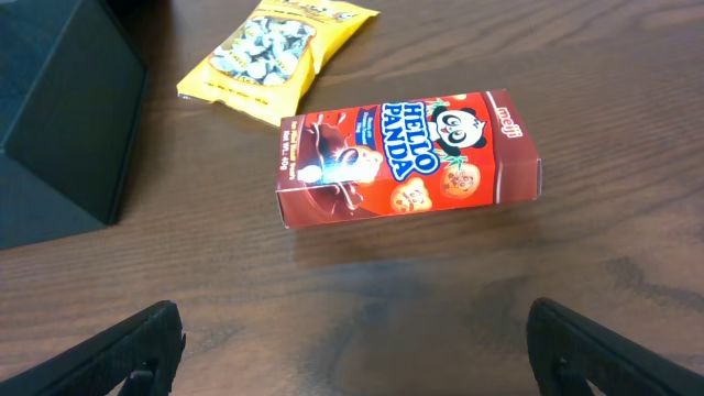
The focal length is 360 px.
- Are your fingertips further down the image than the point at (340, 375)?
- no
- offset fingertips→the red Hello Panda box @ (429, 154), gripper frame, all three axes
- 0.043 m to the right / 0.012 m up / 0.112 m forward
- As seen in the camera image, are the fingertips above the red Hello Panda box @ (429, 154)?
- no
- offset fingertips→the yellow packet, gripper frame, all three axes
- 0.074 m to the left / 0.042 m up / 0.221 m forward
